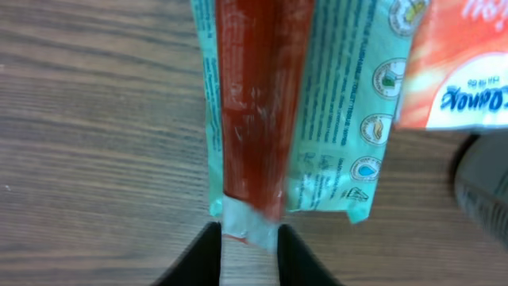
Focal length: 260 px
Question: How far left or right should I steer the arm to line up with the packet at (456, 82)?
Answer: right by 2.8 in

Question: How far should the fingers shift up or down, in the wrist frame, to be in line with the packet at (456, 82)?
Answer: up by 2.1 in

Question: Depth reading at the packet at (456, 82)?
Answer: approximately 3.4 in

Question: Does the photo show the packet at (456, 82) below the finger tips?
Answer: no

